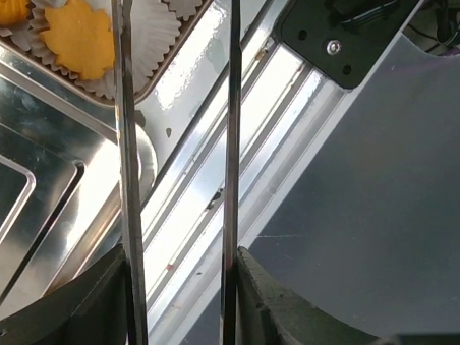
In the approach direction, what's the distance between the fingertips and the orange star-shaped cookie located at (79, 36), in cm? 11.9 cm
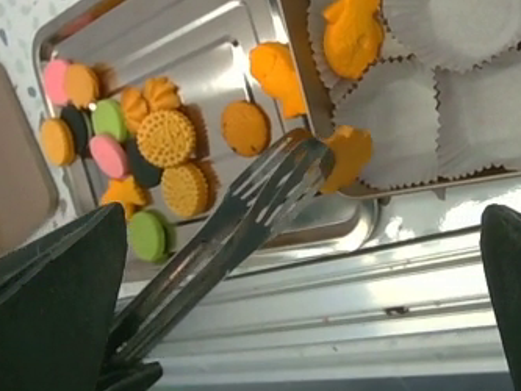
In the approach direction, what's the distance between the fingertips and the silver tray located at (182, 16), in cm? 31.3 cm
